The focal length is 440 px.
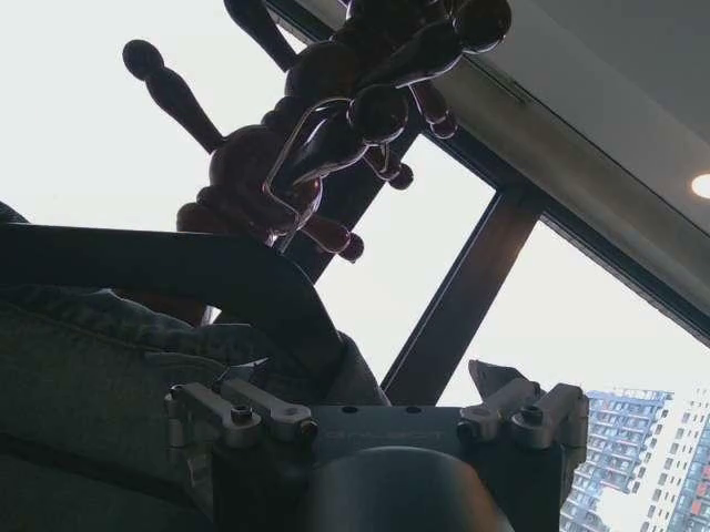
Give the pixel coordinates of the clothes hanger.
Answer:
(291,155)

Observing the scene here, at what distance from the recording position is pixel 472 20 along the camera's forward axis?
23.6 cm

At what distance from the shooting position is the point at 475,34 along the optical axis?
24.0 centimetres

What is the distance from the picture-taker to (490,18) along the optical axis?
233 mm
